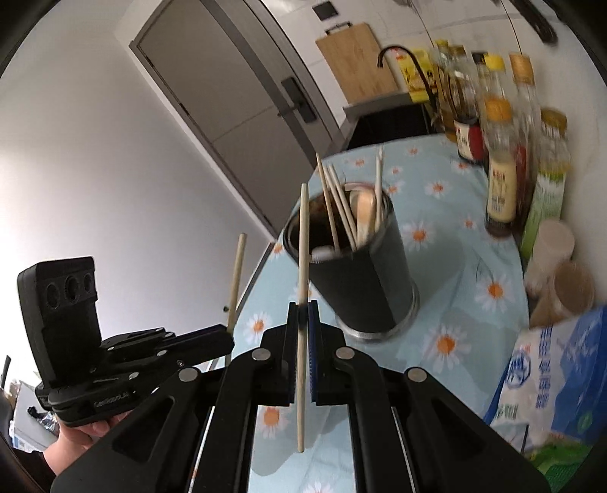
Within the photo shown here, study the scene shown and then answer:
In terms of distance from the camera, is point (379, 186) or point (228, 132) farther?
point (228, 132)

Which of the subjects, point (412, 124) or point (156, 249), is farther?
point (156, 249)

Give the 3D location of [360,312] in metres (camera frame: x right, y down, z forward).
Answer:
(0.062, 0.064, 0.232)

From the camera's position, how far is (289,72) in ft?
2.981

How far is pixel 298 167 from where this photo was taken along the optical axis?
139.3 cm

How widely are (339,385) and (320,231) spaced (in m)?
0.201

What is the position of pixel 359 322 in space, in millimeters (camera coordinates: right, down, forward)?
(67, 81, 252)

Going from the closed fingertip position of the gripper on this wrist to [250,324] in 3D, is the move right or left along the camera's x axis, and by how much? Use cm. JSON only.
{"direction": "left", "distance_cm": 9.2}

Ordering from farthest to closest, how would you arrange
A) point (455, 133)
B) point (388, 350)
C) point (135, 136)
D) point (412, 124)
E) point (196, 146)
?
point (196, 146)
point (135, 136)
point (412, 124)
point (455, 133)
point (388, 350)

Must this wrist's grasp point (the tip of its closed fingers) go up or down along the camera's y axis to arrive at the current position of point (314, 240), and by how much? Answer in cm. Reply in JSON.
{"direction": "up", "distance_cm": 4.8}

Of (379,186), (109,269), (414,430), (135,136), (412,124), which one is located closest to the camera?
(414,430)

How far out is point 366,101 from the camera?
2.943 ft

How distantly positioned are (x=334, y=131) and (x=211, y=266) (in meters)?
1.191

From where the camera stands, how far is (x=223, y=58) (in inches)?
35.15

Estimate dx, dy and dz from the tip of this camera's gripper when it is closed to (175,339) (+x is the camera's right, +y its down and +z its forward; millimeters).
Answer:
(-92, 27, 12)

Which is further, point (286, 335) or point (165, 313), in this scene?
point (165, 313)

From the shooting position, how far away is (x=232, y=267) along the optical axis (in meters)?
1.716

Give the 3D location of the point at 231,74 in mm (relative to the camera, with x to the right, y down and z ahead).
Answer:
(-385, -982, 978)

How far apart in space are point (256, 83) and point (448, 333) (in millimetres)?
1334

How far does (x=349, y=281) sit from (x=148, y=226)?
4.535ft

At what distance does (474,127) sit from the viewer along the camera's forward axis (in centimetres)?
30.6

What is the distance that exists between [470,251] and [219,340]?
33.4cm

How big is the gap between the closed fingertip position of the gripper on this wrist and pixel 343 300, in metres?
0.100

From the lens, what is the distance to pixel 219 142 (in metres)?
1.398

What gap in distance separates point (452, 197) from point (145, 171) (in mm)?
1516

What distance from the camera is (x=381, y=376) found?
68 millimetres

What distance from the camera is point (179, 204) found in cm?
135.3
